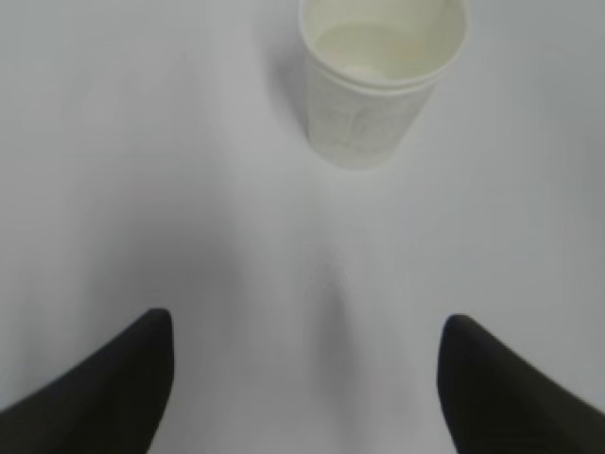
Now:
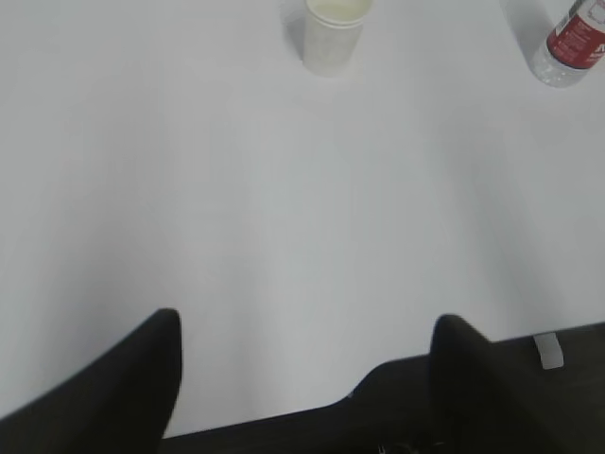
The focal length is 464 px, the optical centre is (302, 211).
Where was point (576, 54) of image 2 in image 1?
out of view
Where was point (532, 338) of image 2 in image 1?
out of view
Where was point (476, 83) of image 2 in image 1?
out of view
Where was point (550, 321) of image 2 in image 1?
out of view
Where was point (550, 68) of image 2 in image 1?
out of view
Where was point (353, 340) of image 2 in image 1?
out of view
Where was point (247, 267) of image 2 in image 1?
out of view
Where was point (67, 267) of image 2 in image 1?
out of view
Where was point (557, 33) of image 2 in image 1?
out of view
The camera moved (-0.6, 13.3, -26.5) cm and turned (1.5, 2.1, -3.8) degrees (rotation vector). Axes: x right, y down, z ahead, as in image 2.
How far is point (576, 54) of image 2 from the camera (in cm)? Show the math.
Same point in image 1: out of view, so can't triangulate
Depth ≈ 51.8 cm
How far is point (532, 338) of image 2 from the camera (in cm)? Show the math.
Same point in image 1: out of view, so can't triangulate
Depth ≈ 41.8 cm
